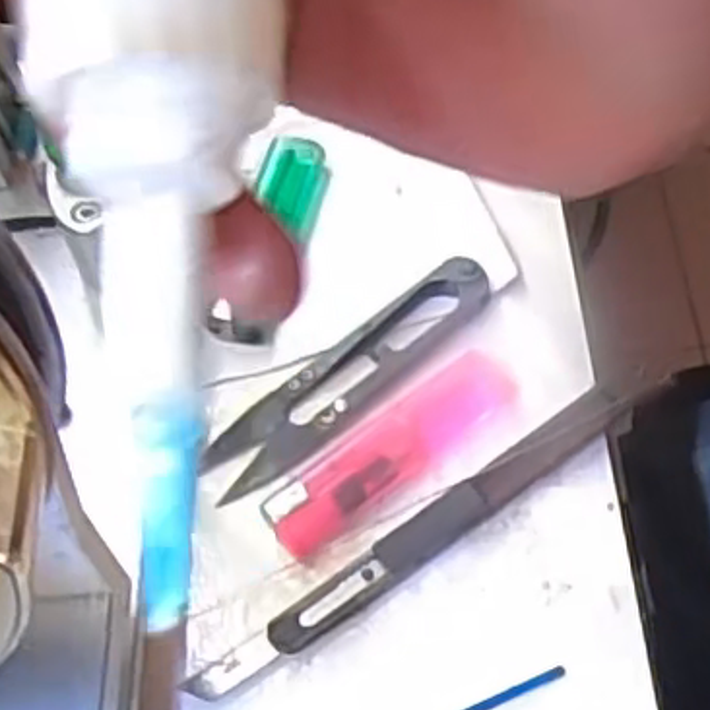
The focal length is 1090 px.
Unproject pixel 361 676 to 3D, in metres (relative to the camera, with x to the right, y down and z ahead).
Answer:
(0.002, 0.081, 0.266)

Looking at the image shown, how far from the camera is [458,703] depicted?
258mm

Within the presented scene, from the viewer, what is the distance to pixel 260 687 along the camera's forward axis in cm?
26.6

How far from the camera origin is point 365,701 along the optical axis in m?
0.262

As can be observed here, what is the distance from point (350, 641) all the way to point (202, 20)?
0.206 meters

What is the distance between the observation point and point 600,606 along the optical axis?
0.891ft

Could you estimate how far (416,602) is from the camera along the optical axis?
278mm

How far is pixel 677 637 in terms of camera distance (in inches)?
17.04

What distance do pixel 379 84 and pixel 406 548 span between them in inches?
5.56

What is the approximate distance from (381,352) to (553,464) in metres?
0.063

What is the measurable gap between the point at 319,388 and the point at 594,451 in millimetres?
82

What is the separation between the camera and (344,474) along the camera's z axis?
11.68 inches

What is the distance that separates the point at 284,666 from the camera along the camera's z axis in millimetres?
269

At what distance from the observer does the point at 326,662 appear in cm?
26.9

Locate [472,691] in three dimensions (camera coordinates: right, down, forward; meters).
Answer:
(0.029, 0.083, 0.259)

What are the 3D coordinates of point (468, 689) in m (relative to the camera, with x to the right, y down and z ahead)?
(0.028, 0.083, 0.260)

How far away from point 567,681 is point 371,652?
5.0 cm
